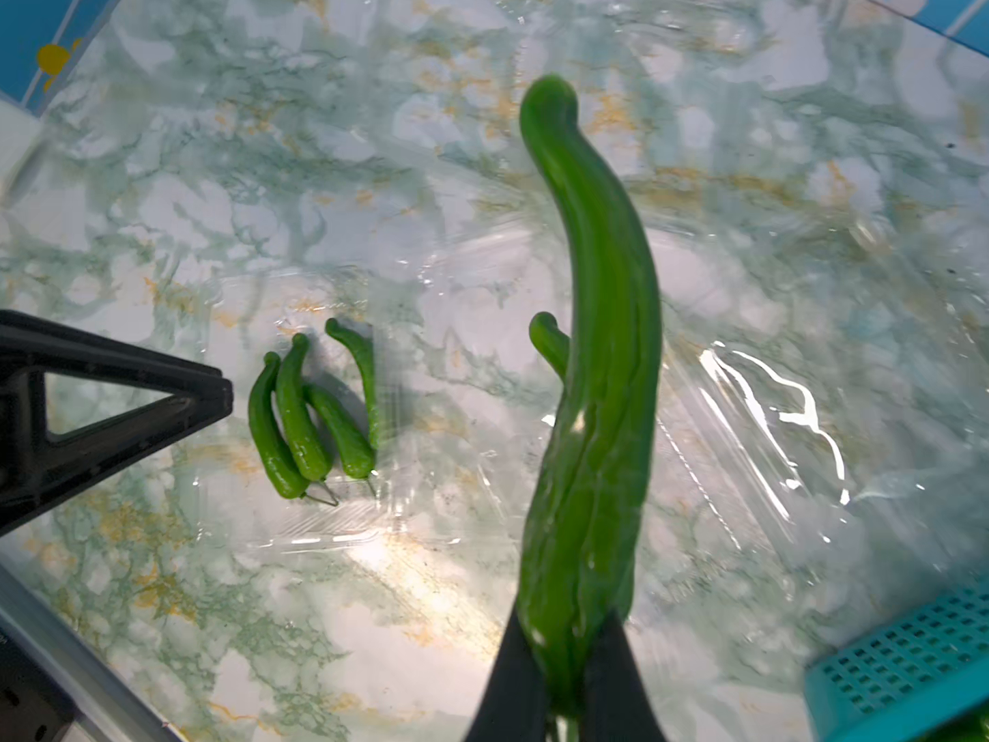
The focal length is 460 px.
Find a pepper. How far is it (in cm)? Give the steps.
Location: (354, 449)
Opposite edges: (318, 387), (367, 478)
Apparent span = √((367 − 318)² + (478 − 387)²) = 103 px
True span ≈ 7.3 cm
Depth = focal length × true span / apparent span = 460 × 7.3 / 103 = 32.6 cm
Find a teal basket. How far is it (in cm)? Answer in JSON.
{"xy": [919, 671], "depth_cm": 22.1}
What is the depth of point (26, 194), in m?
0.389
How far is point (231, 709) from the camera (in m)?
0.322
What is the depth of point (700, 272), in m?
0.331
